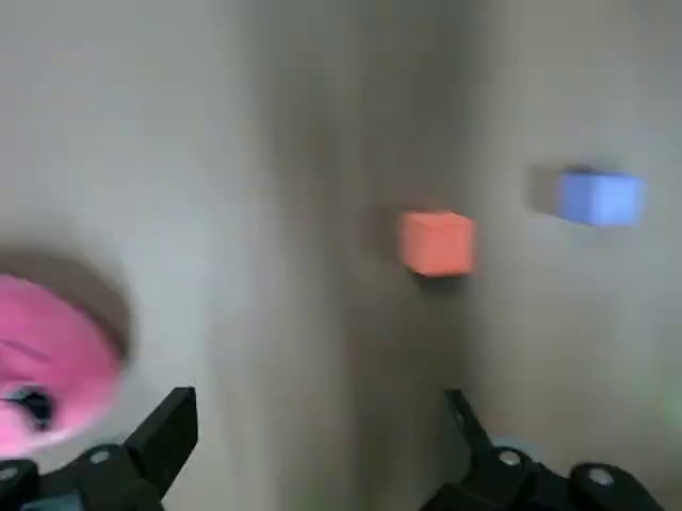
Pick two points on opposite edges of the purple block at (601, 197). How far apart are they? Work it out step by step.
Real size ≈ 6.4 cm
Opposite edges: (599, 226), (603, 174)
Size in the image = √((603 - 599)² + (226 - 174)²) = 52 px
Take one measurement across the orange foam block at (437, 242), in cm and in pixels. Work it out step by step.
Real size ≈ 7.5 cm
Opposite edges: (437, 212), (437, 276)
Size in the image = 276 - 212 = 64 px
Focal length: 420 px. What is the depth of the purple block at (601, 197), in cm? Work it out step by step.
Distance from the camera = focal length × real size / size in the image = 420 × 6.4 / 52 = 51.7 cm
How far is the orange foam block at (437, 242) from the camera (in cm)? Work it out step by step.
Distance from the camera = focal length × real size / size in the image = 420 × 7.5 / 64 = 49.2 cm
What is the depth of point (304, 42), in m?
0.438
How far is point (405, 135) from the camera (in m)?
0.492
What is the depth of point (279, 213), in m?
0.484
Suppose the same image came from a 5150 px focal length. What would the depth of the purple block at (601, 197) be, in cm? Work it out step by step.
Distance from the camera = focal length × real size / size in the image = 5150 × 6.4 / 52 = 633.8 cm
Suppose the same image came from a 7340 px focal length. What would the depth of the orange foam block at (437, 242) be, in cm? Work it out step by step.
Distance from the camera = focal length × real size / size in the image = 7340 × 7.5 / 64 = 860.2 cm
